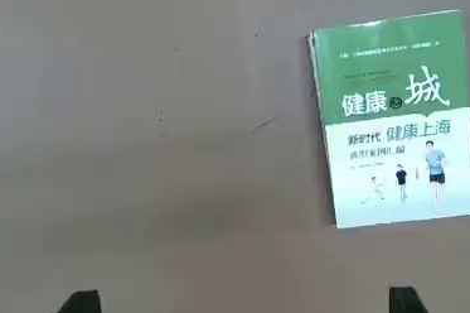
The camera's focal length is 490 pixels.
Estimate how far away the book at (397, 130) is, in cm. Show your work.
Actual size ≈ 23.8 cm
Edge pixels: (385, 21), (407, 220)
Size in the image = √((407 − 385)² + (220 − 21)²) = 200 px
Depth = focal length × actual size ÷ size in the image = 490 × 23.8 ÷ 200 = 58.3 cm
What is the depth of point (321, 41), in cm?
56.9
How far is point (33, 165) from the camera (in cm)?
63.6
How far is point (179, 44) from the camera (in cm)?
61.6
